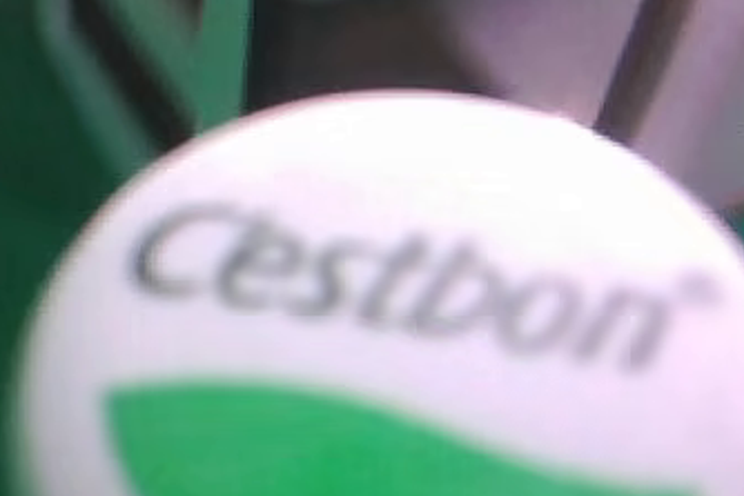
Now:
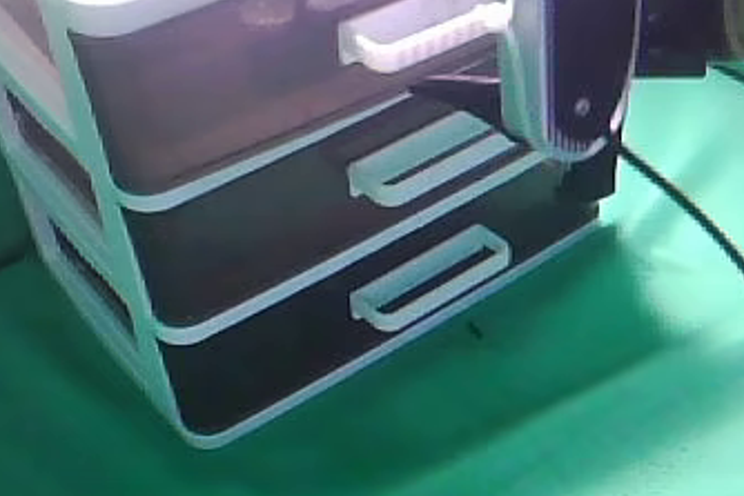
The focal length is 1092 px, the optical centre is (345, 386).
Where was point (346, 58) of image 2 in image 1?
out of view
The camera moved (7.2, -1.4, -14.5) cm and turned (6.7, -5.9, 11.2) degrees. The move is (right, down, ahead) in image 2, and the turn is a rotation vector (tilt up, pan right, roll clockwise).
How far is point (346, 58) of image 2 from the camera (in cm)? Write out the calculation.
Match in image 1: out of view, so can't triangulate
Depth ≈ 53.4 cm
